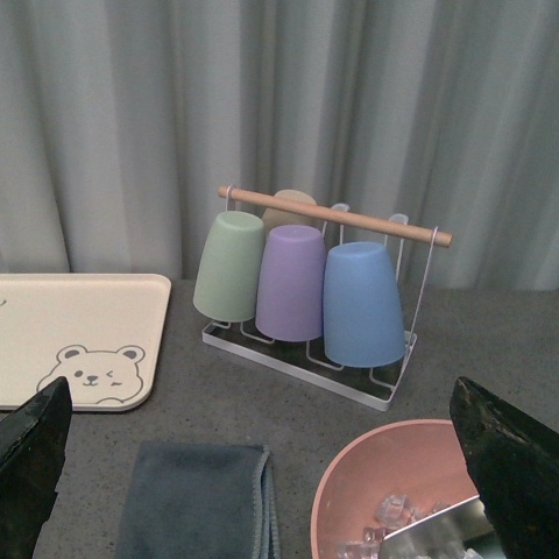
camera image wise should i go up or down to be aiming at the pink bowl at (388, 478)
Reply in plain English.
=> It's down.
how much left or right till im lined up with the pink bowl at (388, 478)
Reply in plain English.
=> Looks like 12.1 cm to the right.
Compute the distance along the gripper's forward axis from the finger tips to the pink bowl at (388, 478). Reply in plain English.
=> Roughly 14.9 cm.
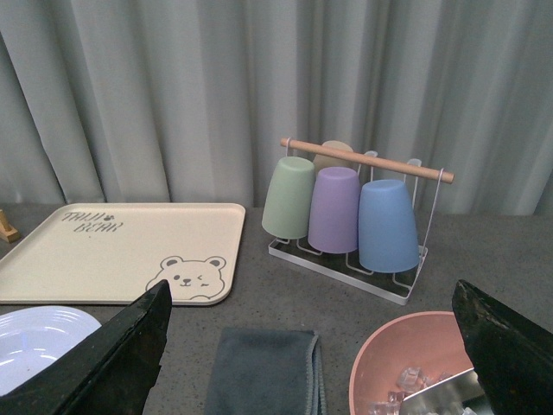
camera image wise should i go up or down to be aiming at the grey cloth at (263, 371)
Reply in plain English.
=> It's down.
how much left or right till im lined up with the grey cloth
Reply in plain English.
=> Looks like 2.3 cm to the left.
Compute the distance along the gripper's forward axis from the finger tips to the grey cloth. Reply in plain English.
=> Roughly 16.3 cm.
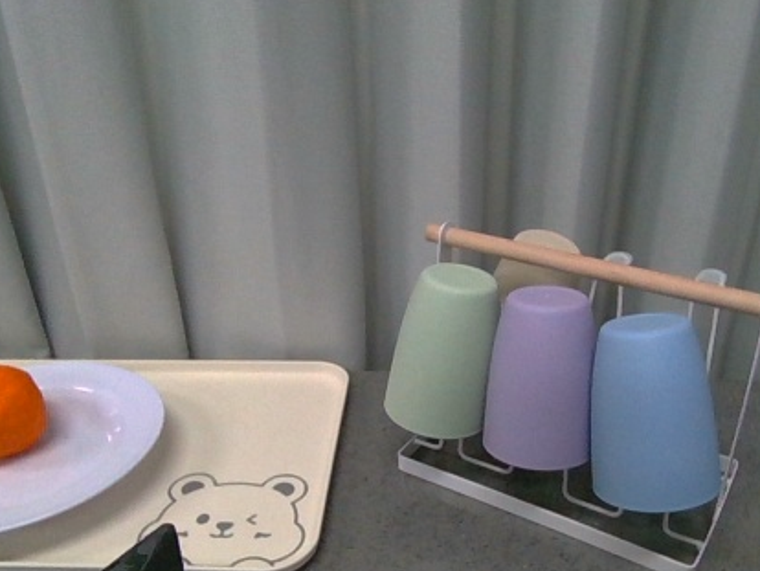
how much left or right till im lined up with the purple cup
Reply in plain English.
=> Looks like 7.4 cm to the right.
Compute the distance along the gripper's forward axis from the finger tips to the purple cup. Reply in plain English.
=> Roughly 32.2 cm.
